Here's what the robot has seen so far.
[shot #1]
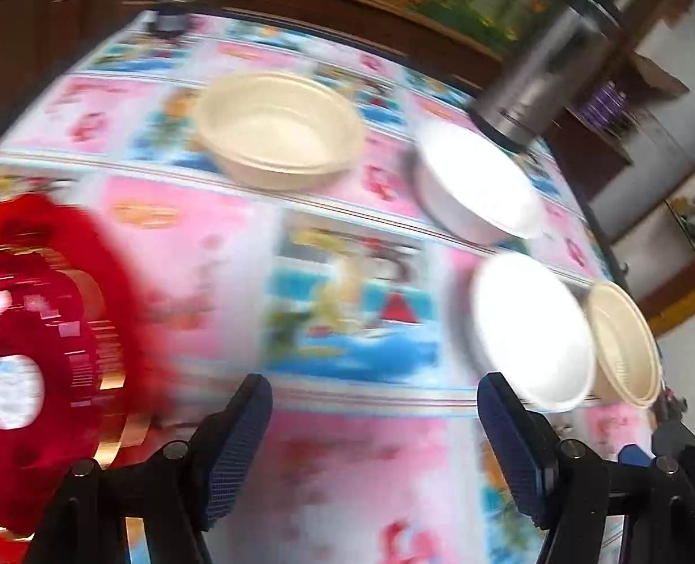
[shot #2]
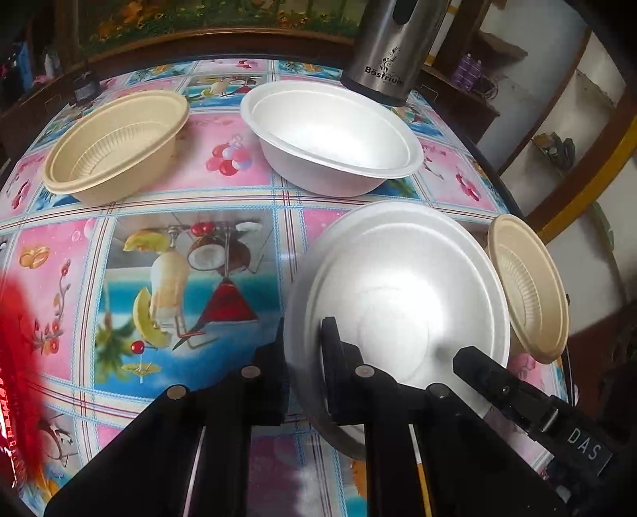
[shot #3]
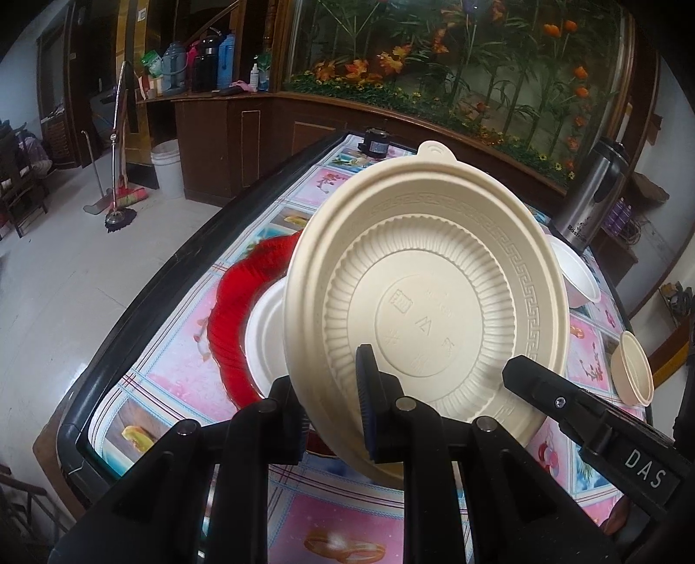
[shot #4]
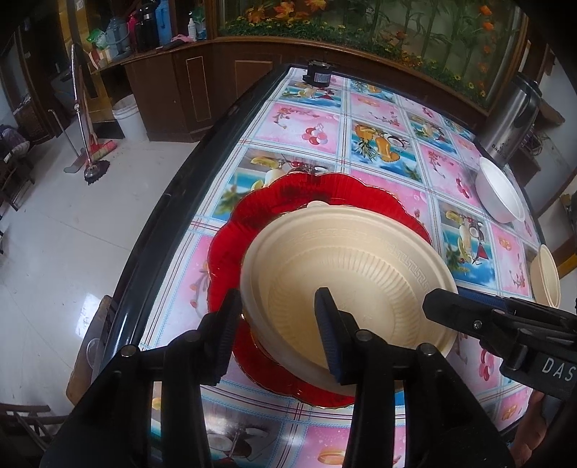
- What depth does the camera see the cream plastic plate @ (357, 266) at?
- 16.5cm.
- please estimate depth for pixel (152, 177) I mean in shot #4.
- 124.8cm.
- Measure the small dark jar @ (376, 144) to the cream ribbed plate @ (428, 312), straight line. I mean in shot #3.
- 49.5cm.
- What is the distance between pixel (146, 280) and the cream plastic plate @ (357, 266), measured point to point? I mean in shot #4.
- 19.7cm.
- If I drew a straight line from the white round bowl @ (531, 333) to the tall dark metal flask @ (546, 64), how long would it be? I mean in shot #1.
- 36.2cm.
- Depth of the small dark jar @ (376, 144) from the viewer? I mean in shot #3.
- 51.6cm.
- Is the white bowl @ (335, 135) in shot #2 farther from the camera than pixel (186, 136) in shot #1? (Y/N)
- N.
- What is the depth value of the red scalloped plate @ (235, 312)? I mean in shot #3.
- 17.8cm.
